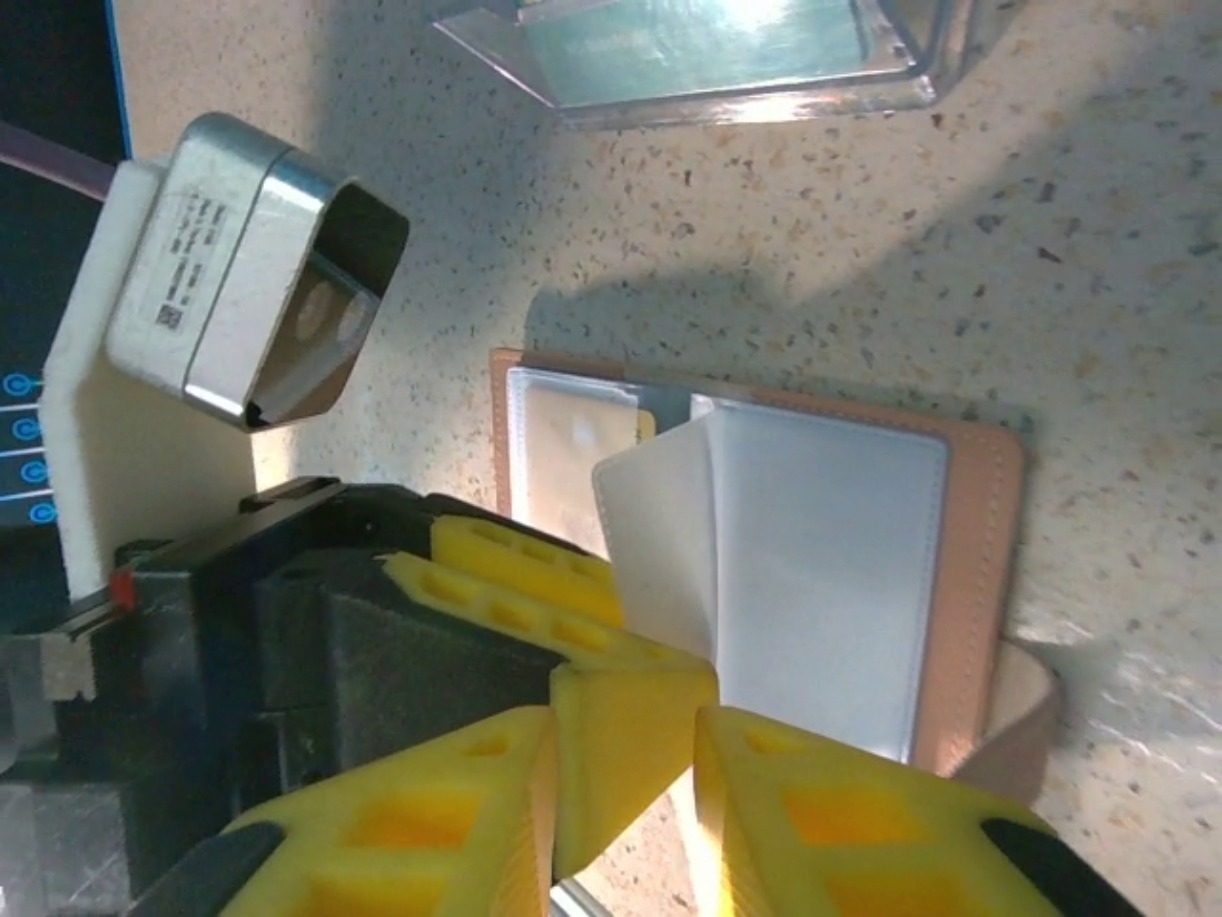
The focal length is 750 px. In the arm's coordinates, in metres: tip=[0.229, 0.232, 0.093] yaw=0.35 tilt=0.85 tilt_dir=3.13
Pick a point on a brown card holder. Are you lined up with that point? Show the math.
Brown card holder: pixel (990, 698)
Spot straight below the gripper: (912, 589)
Offset right in the image ≈ 0.013 m
Offset up in the image ≈ -0.021 m
Image right, in the arm's axes = (cos(yaw), sin(yaw)) = (cos(0.35), sin(0.35)) = (0.939, 0.343)
Image up, in the arm's axes = (-sin(yaw), cos(yaw)) = (-0.343, 0.939)
Move = offset right × image right + offset up × image up = 0.013 × (0.939, 0.343) + (-0.021) × (-0.343, 0.939) = (0.019, -0.015) m
Goal = tip + move = (0.229, 0.232) + (0.019, -0.015) = (0.248, 0.217) m
Length of the move = √(0.019² + (-0.015)²) = 0.024 m
Lined up (within 0.02 m)? 0.024 ≥ 0.02, so no
